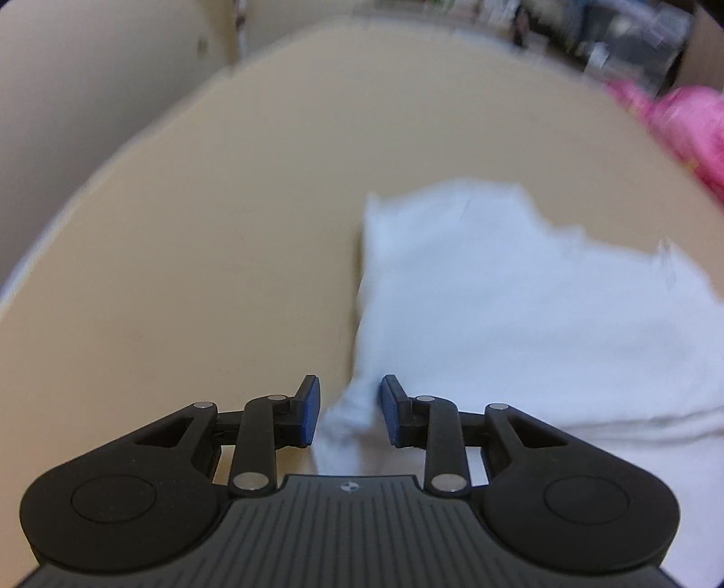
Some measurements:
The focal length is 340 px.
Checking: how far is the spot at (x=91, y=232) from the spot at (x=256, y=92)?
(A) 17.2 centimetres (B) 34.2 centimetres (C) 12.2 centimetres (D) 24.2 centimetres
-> B
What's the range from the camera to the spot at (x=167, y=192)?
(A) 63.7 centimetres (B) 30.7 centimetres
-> B
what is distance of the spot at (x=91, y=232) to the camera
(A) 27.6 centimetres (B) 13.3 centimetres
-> A
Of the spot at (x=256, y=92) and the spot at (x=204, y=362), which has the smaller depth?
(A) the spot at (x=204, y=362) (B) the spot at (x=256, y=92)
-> A
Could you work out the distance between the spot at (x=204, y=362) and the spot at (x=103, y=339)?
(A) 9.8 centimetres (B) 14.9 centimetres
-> A
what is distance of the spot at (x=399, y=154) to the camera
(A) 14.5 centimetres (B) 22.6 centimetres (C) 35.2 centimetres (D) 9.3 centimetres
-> C
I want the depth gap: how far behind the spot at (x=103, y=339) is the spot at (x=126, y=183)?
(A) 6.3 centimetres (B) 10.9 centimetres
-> B
